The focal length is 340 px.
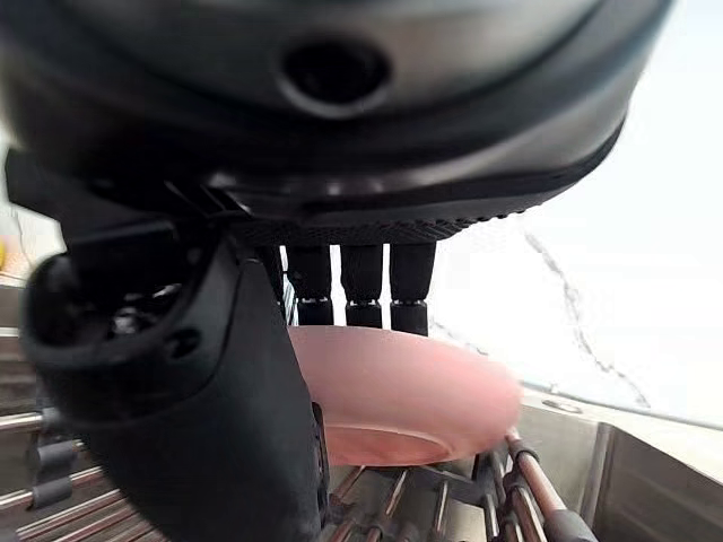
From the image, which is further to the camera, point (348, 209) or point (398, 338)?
point (398, 338)

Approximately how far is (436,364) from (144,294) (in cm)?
8.6

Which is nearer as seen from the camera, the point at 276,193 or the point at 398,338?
the point at 276,193

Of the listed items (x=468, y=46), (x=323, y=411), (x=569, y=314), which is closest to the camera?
(x=468, y=46)

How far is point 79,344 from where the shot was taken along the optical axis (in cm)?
4.7

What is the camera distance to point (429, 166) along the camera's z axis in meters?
0.061

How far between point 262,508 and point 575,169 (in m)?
0.088

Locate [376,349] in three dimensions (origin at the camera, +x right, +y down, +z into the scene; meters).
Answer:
(0.005, 0.022, 0.112)

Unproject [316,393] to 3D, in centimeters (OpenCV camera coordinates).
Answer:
(-1.4, 3.4, 10.6)

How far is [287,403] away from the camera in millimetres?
69

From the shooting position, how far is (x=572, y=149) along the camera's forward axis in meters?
0.060

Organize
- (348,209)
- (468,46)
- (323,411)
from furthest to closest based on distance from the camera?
(323,411) → (348,209) → (468,46)

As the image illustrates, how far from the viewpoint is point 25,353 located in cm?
4.5

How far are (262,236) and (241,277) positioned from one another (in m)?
0.014

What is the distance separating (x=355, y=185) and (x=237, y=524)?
0.222 feet

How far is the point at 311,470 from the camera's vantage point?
0.246 feet

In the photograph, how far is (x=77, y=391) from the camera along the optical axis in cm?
4.7

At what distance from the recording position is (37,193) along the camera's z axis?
54 mm

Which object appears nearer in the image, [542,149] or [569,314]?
[542,149]

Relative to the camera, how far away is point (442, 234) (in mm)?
82

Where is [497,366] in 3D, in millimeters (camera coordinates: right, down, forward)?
(47, 29, 118)

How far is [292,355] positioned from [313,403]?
0.031m

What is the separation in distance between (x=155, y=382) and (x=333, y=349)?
0.067 m
